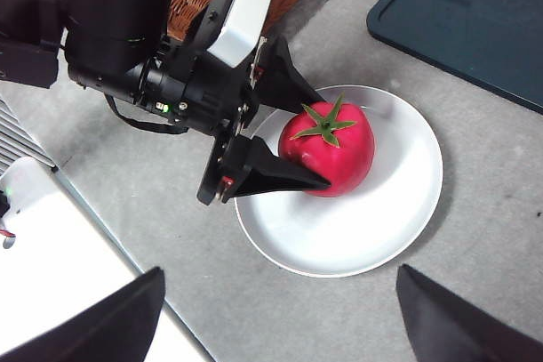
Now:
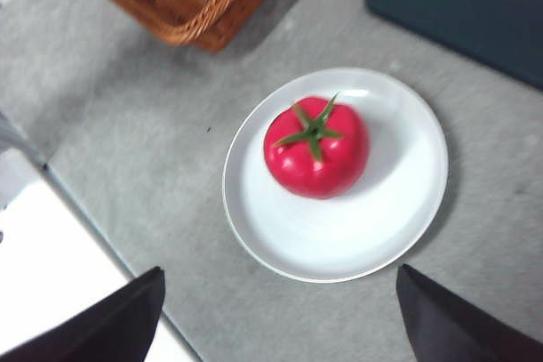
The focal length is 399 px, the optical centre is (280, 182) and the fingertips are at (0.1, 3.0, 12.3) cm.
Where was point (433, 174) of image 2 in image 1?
[430, 178]
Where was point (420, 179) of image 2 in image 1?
[418, 183]
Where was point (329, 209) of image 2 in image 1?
[335, 209]
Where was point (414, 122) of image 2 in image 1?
[412, 132]
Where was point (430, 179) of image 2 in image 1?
[428, 182]
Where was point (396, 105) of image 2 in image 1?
[396, 117]
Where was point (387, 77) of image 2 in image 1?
[387, 94]
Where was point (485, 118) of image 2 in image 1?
[477, 131]
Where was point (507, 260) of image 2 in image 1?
[498, 257]
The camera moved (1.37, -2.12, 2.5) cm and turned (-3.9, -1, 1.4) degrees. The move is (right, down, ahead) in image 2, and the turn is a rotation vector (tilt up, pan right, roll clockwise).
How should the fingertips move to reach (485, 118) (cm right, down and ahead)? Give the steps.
Same point in image 1: (477, 131)
Lens distortion: small
Corrected for the turn = (477, 131) rotated by (3.9, 1, -1.4) degrees = (486, 98)
Disparity in y = 98 − 118 = -20 px
Pixels from centre = 98 − 182 = -84 px
Depth = (focal length × move down − pixels from centre × move ahead) / disparity = (399 × (-2.12) − (-84) × 2.5) / (-20) = (-845.88 − (-210)) / (-20) = -635.88 / (-20) = 31.8 cm
Right of the camera ≈ 16.2 cm
Down from the camera ≈ -5.0 cm
From the fingertips = (right, down, depth) − fingertips = (16.2, -5.0, 31.8) − (0.1, 3.0, 12.3) = (16.1, -8.0, 19.5) cm
Would closing now pinch that exact spot? no
